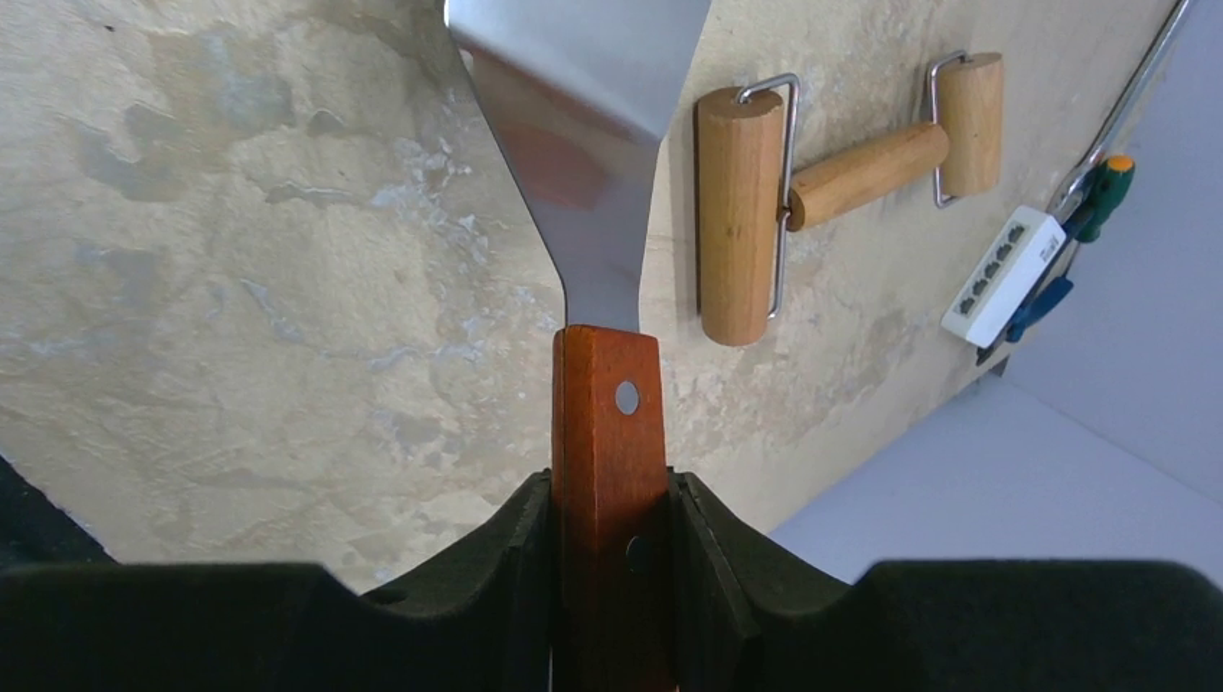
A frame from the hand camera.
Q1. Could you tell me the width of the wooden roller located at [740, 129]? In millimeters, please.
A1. 30

